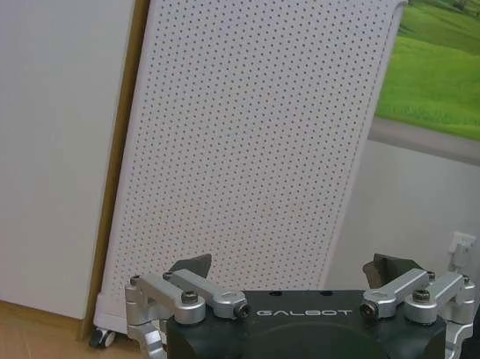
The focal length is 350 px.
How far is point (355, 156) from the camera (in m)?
0.790
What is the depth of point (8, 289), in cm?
86.9
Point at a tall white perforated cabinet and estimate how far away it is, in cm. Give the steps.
Position in the image: (257, 132)
Edge pixels: (130, 124), (359, 164)
Size in the image = √((359 - 130)² + (164 - 124)²) = 232 px
Real size ≈ 53.6 cm
Distance from the camera = focal length · real size / size in the image = 350 · 53.6 / 232 = 80.9 cm
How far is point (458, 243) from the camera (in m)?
1.291
